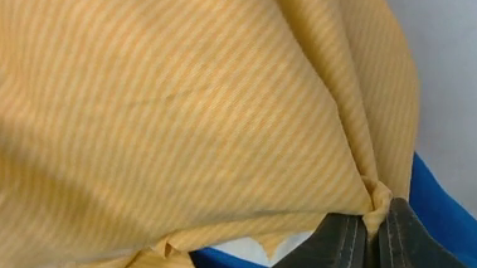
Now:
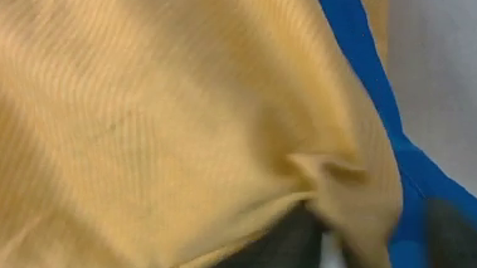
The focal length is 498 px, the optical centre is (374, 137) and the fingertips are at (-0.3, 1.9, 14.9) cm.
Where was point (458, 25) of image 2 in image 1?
[429, 43]
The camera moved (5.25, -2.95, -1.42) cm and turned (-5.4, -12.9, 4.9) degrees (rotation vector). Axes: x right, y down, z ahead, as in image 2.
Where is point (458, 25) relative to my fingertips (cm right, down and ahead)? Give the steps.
In image 1: (429, 43)
Lens distortion: small
Corrected for the turn = (429, 43) rotated by (5.4, 12.9, -4.9) degrees = (539, -23)
Disparity in x = 539 - 458 = 81 px
Pixels from centre = 539 - 374 = 165 px
Depth = (focal length * move right - pixels from centre * move ahead) / disparity = (498 * 5.25 - 165 * (-1.42)) / 81 = (2614.5 - (-234.3)) / 81 = 2848.8 / 81 = 35.2 cm
Right of the camera = (x - centre x) * depth / focal length = (458 - 374) * 35.2 / 498 = 5.9 cm
Down from the camera = (y - centre y) * depth / focal length = (25 - 137) * 35.2 / 498 = -7.9 cm
From the fingertips = (right, down, depth) - fingertips = (5.9, -7.9, 35.2) - (-0.3, 1.9, 14.9) = (6.2, -9.8, 20.3) cm
Between the fingers? no
